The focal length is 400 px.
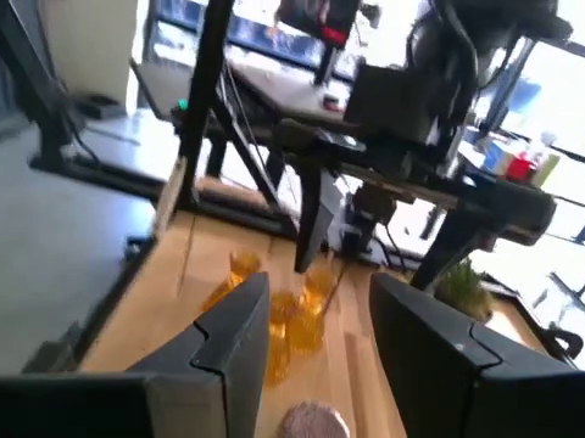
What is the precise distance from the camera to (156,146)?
11.046 ft

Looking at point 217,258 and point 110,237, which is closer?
point 217,258

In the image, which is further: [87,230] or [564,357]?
[87,230]

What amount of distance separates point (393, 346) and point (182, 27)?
3932 mm

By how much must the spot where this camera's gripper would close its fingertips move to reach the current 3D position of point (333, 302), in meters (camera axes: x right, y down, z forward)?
(0.059, 0.121, 0.553)

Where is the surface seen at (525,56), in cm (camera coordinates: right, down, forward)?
(214.0, -149.3, 359.9)

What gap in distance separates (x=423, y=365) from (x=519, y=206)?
18.5 centimetres

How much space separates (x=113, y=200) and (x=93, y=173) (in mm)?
1793

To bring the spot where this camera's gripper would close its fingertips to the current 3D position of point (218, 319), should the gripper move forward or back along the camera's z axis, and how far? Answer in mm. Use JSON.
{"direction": "back", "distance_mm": 34}

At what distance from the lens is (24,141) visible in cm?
274.9

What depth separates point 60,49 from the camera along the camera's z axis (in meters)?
3.357

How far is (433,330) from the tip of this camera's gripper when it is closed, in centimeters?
4.1

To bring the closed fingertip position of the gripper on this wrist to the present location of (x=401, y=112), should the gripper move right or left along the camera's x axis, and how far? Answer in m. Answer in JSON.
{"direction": "right", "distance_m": 0.055}

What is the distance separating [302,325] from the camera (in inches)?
18.90

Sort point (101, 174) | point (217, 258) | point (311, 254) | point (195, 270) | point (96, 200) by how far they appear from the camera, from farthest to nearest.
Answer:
point (96, 200)
point (101, 174)
point (217, 258)
point (195, 270)
point (311, 254)

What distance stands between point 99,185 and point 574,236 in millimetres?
4867

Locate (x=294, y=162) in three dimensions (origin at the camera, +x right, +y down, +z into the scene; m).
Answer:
(0.001, -0.040, 0.282)

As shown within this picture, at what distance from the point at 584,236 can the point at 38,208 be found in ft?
16.340

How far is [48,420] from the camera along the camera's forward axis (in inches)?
1.35

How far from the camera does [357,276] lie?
759 millimetres

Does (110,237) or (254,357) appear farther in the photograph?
(110,237)

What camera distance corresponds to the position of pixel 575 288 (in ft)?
10.646

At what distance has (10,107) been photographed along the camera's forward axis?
2913 mm

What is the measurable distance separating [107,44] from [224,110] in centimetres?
342.0

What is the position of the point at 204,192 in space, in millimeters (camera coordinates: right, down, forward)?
(-186, -55, 828)

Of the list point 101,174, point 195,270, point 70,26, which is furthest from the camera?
point 70,26

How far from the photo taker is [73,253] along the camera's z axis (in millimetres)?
1873
